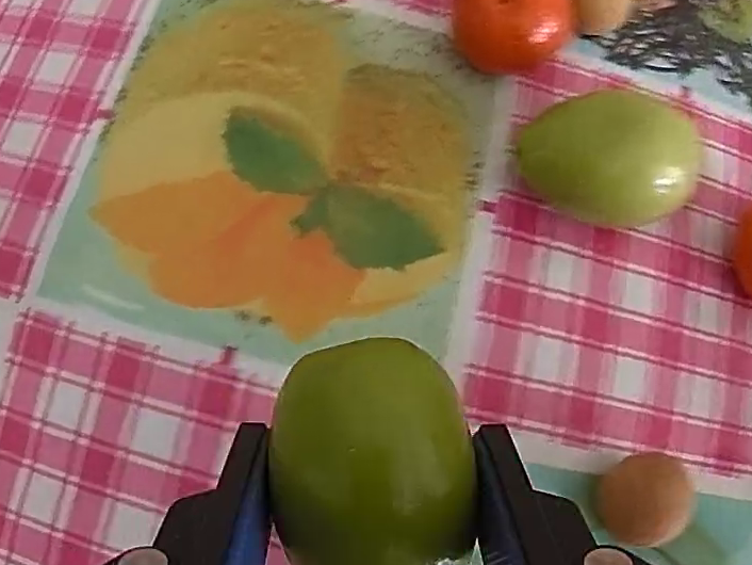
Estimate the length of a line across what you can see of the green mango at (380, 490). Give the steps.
Physical span ≈ 3.4 cm
Edges: (272, 499), (476, 483)
Span in pixels = √((476 − 272)² + (499 − 483)²) = 205 px
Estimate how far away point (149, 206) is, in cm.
17.8
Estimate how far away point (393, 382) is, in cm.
10.3
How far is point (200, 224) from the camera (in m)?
0.177
